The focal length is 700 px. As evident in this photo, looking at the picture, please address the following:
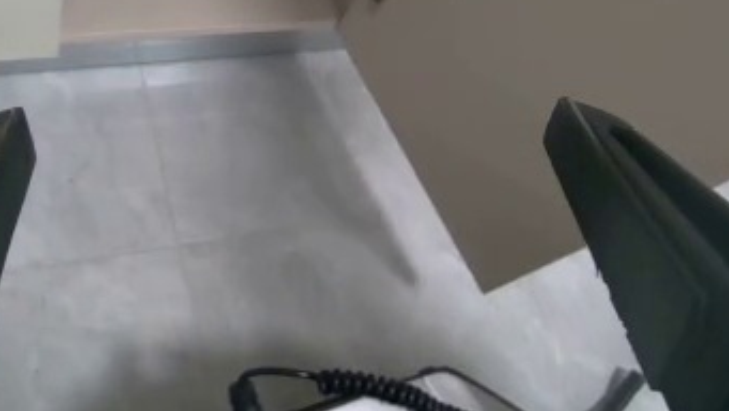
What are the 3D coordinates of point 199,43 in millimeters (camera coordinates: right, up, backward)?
(-228, 223, -932)

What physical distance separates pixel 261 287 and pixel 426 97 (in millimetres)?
310

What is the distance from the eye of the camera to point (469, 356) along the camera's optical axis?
3.208ft

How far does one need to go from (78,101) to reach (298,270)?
366 mm

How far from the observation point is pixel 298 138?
0.992 meters

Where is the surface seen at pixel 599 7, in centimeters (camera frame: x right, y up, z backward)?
(19.8, 17.1, -63.0)

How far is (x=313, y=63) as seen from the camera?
1.056 m

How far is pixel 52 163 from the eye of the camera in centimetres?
81.8

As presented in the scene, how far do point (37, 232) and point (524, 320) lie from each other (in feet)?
2.200

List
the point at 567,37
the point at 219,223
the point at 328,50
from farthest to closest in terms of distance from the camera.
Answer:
the point at 328,50 > the point at 219,223 > the point at 567,37

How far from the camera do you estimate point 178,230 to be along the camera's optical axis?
2.842 feet

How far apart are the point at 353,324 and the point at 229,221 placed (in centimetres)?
20.7

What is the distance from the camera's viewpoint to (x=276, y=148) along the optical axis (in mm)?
971

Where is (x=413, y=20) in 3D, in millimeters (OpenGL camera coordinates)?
(54, 216, -821)

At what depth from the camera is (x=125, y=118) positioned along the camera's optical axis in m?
0.889

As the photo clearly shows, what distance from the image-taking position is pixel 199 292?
2.784 feet

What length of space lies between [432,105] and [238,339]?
0.362 m

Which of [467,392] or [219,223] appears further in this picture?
[219,223]

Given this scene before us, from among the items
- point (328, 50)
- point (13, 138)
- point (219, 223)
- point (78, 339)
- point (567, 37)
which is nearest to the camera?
point (13, 138)

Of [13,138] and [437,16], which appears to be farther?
[437,16]

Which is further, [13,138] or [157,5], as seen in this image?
[157,5]

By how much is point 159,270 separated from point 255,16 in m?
0.342

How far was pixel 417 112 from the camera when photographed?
850 millimetres
